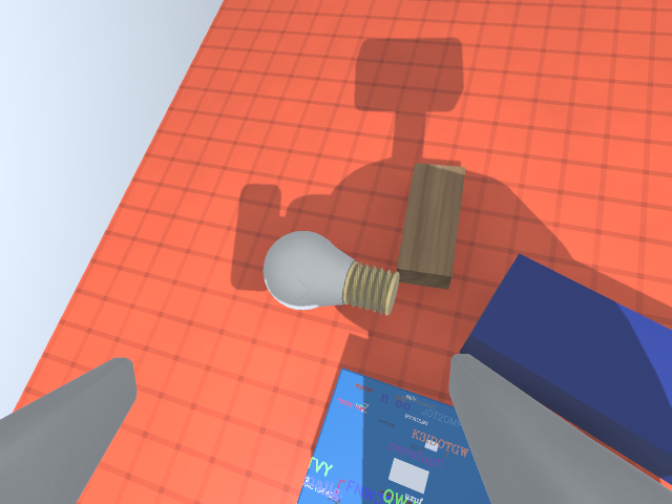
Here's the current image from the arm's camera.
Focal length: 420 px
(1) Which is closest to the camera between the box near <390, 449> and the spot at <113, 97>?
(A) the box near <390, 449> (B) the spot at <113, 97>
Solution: (A) the box near <390, 449>
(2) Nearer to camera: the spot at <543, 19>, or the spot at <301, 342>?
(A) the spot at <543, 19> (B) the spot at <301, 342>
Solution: (B) the spot at <301, 342>
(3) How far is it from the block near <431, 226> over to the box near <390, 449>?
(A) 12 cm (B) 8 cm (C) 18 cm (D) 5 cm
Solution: (A) 12 cm
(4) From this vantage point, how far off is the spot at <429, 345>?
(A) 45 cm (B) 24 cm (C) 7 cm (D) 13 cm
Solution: (B) 24 cm
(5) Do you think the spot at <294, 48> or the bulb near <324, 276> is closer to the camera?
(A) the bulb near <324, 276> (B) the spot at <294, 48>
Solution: (A) the bulb near <324, 276>
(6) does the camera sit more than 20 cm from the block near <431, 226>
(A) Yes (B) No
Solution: (A) Yes
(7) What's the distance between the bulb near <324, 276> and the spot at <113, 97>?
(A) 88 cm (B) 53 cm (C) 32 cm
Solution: (B) 53 cm
